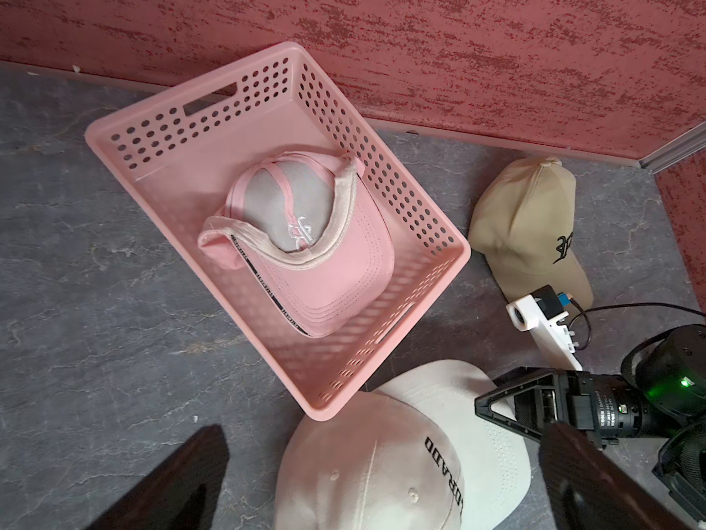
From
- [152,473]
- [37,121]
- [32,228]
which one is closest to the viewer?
[152,473]

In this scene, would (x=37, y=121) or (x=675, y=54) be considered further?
(x=675, y=54)

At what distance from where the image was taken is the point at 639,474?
456 millimetres

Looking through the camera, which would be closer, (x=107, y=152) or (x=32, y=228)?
(x=107, y=152)

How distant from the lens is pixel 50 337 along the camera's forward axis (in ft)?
1.134

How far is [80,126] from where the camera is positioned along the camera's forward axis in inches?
15.95

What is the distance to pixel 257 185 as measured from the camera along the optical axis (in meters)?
0.392

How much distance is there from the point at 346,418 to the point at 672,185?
2.784 ft

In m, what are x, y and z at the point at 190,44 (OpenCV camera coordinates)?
(-0.196, -0.252, 0.413)

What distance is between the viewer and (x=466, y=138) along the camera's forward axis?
558 millimetres

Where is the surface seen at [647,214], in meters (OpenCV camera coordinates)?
(0.609, -0.098, 0.624)

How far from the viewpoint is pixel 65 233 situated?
1.222 ft

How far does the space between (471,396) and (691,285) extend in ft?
2.164

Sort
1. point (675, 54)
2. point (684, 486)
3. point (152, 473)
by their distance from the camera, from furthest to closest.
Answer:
point (675, 54) → point (684, 486) → point (152, 473)

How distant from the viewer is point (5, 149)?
38.2cm

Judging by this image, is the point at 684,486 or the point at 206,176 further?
the point at 206,176

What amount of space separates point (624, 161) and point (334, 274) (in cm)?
72.2

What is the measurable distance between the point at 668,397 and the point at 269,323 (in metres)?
0.392

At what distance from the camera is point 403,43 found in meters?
0.415

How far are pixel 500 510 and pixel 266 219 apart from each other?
391 millimetres

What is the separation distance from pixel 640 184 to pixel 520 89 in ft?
1.288

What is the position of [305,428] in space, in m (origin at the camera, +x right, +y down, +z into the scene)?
(-0.046, 0.154, 0.345)

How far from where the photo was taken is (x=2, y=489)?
311mm
